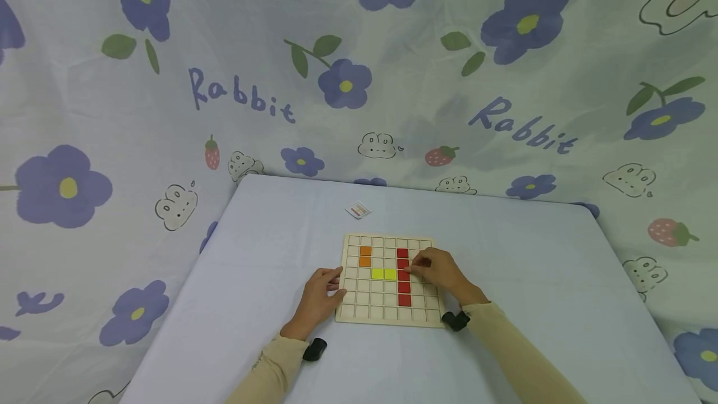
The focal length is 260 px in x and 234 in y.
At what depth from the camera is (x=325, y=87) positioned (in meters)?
0.512

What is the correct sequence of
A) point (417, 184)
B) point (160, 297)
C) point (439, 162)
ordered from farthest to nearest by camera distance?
point (417, 184), point (439, 162), point (160, 297)

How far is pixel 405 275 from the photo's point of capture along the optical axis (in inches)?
22.66

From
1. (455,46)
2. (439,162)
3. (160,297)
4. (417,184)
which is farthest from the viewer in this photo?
(417,184)

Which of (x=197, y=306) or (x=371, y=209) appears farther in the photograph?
(x=371, y=209)

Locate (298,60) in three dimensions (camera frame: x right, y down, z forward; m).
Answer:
(-0.123, -0.288, 0.477)

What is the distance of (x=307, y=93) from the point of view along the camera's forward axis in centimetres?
53.1

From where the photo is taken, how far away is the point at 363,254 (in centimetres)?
60.2

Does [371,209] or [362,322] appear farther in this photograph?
[371,209]

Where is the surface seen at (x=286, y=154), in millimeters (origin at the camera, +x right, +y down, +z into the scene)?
(-210, -139, 692)

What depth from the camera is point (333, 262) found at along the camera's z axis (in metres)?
0.581

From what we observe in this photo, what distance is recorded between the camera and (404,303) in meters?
0.540

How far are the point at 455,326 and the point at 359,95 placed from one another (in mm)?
532

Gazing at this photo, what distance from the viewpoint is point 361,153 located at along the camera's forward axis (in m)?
0.653

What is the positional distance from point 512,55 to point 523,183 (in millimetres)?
395

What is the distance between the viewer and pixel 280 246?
0.600 metres

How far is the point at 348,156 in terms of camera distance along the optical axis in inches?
26.23

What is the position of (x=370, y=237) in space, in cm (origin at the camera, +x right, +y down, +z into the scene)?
(1.3, 9.8, 63.6)

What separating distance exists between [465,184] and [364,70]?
0.425 m

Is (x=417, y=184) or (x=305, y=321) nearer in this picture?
(x=305, y=321)

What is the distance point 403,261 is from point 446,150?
1.008 ft

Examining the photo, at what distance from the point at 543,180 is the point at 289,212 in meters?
0.669

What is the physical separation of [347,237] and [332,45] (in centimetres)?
43.6
